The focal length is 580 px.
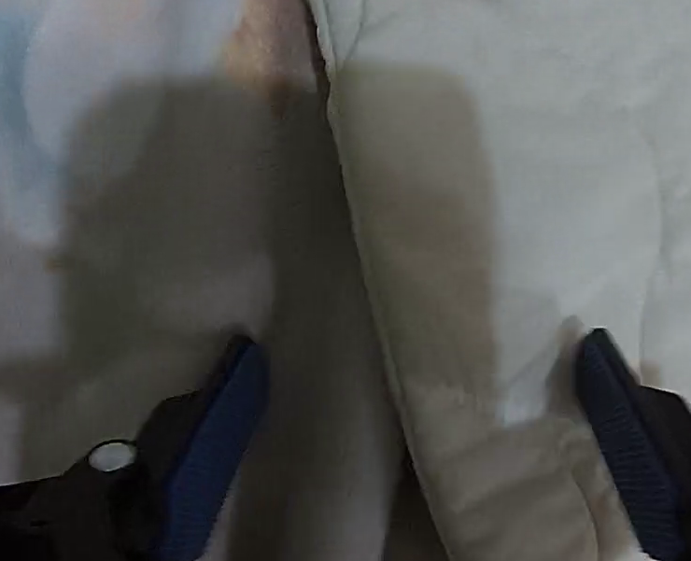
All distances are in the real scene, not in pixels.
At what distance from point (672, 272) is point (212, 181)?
11.0cm

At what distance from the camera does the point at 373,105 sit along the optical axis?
0.120 meters

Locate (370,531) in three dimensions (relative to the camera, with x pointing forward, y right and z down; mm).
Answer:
(117, 4, 55)

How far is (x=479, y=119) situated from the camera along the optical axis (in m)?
0.121

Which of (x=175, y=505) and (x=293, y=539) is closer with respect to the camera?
(x=175, y=505)

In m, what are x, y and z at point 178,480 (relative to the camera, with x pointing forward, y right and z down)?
(0.081, -0.025, 0.030)

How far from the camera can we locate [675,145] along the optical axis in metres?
0.130

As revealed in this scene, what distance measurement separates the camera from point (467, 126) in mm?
120

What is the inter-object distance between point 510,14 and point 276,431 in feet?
0.374

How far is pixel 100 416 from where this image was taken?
0.368 feet

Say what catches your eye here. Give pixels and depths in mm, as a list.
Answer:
- jacket (514, 49): 127 mm

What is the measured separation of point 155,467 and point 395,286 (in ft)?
0.193

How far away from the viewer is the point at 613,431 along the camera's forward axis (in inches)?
3.68

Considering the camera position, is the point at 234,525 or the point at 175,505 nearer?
the point at 175,505

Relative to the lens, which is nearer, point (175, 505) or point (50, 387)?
point (175, 505)

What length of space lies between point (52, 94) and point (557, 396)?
0.132 m

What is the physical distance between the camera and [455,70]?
0.403 feet

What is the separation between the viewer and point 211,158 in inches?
4.93
